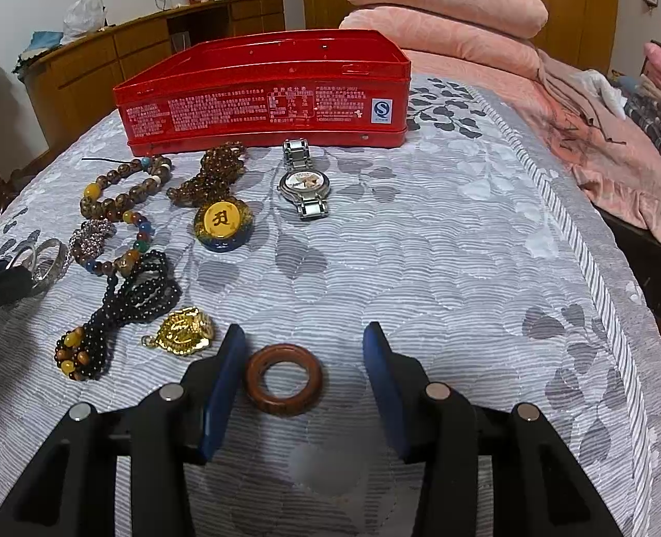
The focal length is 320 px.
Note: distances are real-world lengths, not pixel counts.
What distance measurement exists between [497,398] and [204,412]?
4.10 inches

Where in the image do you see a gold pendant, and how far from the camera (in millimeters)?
(183, 330), 120 millimeters

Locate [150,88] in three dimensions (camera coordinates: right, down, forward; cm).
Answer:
(-13.8, -14.0, 18.9)

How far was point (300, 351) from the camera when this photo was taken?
0.12 metres

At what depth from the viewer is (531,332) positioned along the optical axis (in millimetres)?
124

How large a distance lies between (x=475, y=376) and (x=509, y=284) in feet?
0.18

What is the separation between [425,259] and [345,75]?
13.7 centimetres

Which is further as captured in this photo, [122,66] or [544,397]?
[122,66]

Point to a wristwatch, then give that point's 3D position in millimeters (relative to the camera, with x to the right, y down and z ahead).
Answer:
(303, 185), at (-16, -49, 185)

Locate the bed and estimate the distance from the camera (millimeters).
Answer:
(458, 247), 161 millimeters

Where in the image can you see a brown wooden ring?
(283,379)

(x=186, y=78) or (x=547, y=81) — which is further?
(x=547, y=81)

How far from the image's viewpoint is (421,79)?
14.51 inches

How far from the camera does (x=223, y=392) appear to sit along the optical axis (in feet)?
0.26

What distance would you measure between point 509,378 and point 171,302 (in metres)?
0.15

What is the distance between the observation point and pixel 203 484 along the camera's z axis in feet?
0.28

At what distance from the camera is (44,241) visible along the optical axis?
0.17m

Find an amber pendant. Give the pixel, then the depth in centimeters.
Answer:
(223, 223), 16.4 centimeters

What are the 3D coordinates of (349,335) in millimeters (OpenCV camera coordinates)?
(8, 27, 128)

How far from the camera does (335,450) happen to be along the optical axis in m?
0.10

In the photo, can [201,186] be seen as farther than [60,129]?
No

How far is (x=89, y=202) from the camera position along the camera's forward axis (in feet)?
0.60

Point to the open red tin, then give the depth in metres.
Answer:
(262, 107), 0.208 metres
